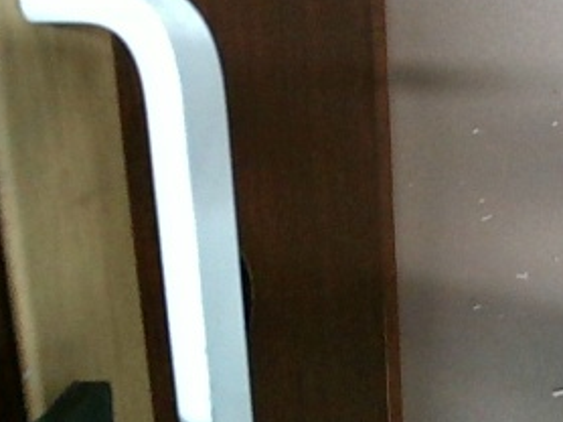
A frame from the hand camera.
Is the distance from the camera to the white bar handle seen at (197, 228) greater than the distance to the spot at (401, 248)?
Nope
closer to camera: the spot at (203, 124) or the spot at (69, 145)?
The spot at (203, 124)
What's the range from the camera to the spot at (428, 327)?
297 millimeters
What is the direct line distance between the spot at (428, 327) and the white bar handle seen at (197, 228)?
185 millimeters
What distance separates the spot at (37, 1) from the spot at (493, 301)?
198 millimeters
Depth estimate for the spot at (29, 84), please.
139 millimeters
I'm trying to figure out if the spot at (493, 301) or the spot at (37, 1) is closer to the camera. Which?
The spot at (37, 1)
